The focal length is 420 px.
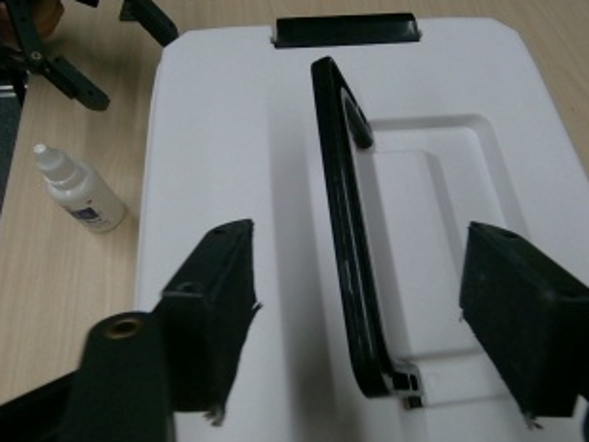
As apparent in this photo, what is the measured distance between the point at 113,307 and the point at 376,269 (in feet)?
0.690

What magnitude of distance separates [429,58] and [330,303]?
127 millimetres

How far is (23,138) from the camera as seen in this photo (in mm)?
345

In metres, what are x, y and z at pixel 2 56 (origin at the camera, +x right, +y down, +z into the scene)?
(-0.184, -0.105, 0.271)

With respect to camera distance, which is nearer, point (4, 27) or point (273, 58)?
point (273, 58)

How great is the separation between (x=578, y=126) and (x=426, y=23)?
0.241 meters

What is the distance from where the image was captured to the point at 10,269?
29.9 centimetres

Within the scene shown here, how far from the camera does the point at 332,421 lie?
0.122 metres

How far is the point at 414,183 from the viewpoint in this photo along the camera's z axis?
163 mm

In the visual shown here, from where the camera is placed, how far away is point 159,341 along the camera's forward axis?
6.2 cm

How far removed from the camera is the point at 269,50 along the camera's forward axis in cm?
19.2

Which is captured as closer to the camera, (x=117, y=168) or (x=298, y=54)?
(x=298, y=54)

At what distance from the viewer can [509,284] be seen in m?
0.077

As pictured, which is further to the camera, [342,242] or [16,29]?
[16,29]

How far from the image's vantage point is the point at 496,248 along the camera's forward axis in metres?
0.081

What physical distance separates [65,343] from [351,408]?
22.7 centimetres

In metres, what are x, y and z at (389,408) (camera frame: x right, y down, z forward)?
(0.029, 0.057, 0.124)

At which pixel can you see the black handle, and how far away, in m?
(347, 239), 0.120 m
